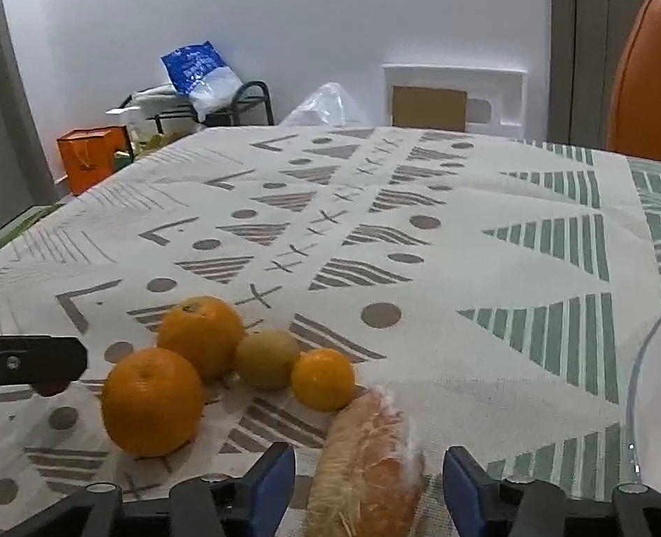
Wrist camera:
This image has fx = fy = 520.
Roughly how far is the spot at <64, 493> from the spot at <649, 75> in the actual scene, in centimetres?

65.3 centimetres

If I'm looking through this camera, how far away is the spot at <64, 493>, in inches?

7.2 inches

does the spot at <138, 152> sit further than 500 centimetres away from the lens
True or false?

false

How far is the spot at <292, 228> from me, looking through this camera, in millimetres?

333 millimetres

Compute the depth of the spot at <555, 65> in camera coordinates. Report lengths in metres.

1.411 metres

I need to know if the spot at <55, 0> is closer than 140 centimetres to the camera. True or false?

false

